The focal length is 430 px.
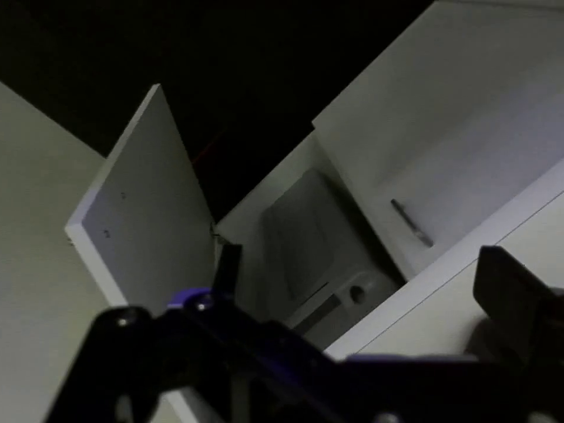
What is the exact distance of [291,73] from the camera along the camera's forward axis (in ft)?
4.255

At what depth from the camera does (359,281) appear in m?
0.698

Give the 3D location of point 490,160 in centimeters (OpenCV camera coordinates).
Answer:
(29.0, -7.1, 60.5)

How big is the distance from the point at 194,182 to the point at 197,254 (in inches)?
12.63

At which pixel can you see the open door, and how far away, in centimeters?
(150, 211), 72.2 centimeters

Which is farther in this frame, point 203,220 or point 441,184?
point 203,220

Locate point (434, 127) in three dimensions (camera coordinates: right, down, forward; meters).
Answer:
(0.264, -0.145, 0.751)

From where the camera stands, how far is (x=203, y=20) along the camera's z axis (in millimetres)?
1193

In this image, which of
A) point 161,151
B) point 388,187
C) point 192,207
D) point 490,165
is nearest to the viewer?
point 490,165

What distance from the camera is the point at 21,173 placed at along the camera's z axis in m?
0.909

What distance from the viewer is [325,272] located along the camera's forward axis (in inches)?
32.45

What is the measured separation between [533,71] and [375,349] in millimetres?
480

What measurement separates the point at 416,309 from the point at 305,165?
0.806m

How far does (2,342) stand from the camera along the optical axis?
58.2 centimetres

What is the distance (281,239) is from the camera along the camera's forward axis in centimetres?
109.0

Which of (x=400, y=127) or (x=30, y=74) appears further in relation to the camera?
(x=30, y=74)

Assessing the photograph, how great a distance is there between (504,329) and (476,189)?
0.492m

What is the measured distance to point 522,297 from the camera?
13.1 centimetres
